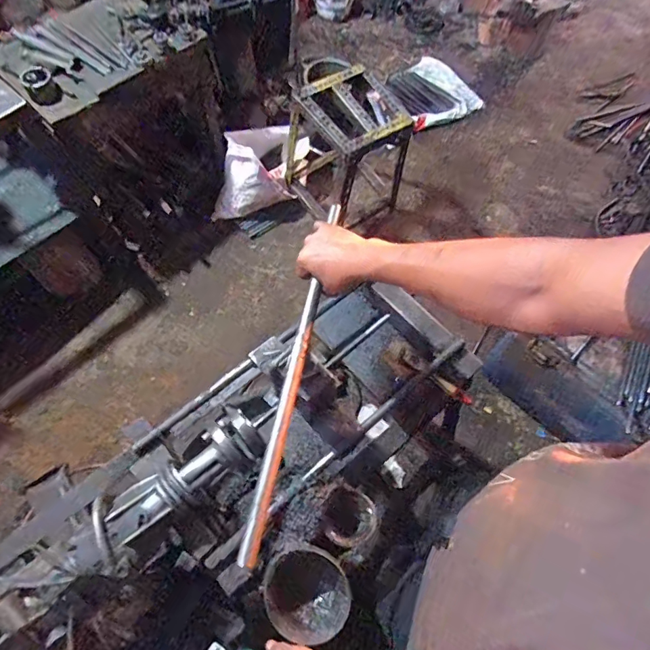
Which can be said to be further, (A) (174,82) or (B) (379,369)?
(A) (174,82)

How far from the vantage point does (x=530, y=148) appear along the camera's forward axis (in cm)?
206.3

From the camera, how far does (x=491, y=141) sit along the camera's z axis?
2.073 m

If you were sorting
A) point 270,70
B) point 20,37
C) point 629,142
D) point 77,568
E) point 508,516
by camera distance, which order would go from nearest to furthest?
point 508,516 < point 77,568 < point 20,37 < point 270,70 < point 629,142

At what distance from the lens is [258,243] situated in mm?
1669

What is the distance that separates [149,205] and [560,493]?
60.34 inches

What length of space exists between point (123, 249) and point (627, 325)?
158.8 cm

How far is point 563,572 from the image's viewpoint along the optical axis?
287 mm

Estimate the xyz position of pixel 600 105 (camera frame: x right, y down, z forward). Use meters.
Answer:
(1.266, -1.007, 2.058)

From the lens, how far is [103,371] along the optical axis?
59.17 inches

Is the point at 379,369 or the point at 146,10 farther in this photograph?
the point at 146,10

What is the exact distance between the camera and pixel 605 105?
2.057m

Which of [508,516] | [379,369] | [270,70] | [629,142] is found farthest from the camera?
[629,142]

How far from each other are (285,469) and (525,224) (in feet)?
4.567

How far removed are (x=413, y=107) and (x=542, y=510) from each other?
232.3 cm

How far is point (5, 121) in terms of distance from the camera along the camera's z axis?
3.818 feet

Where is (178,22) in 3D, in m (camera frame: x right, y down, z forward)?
(-0.426, -0.879, 1.301)

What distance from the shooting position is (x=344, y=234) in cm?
58.8

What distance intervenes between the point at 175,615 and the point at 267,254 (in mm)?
1215

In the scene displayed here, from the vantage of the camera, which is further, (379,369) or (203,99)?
(203,99)

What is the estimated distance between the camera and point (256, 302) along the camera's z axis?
1626mm

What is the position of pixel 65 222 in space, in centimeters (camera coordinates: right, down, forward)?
(-83.6, -33.0, 144.0)

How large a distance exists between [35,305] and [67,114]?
61.4 cm
